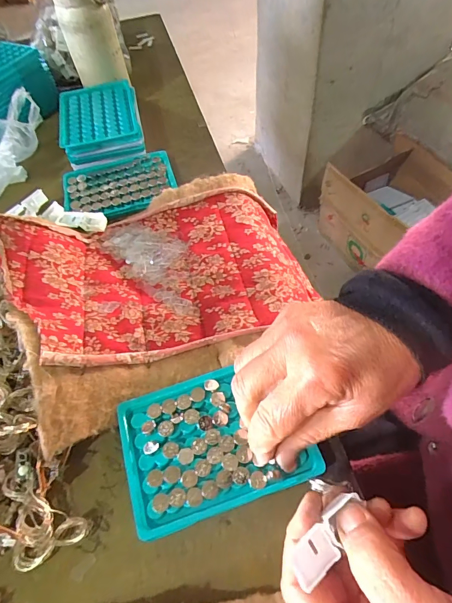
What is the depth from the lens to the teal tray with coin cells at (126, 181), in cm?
45.2
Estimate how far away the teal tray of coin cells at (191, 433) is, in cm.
27.5
